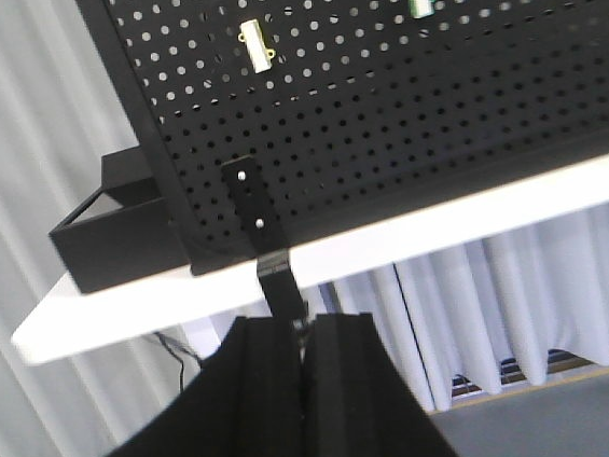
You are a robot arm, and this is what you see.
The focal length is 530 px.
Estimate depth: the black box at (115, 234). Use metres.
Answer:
0.506 m
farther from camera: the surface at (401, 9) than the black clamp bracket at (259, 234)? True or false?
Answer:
false
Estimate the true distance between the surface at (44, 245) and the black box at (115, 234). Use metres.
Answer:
0.864 m
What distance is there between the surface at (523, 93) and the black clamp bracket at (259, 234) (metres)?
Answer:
0.247 m
